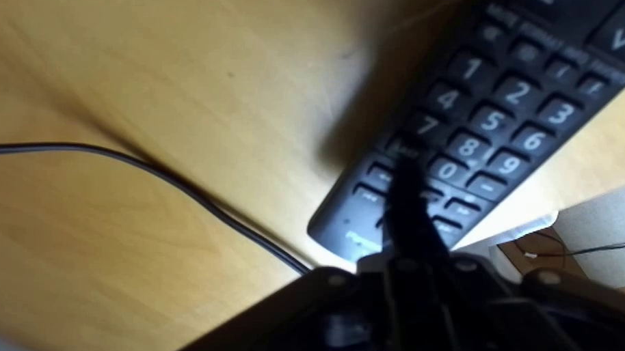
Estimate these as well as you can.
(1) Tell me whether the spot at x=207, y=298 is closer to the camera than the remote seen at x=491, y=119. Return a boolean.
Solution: false
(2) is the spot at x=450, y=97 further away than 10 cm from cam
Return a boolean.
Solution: true
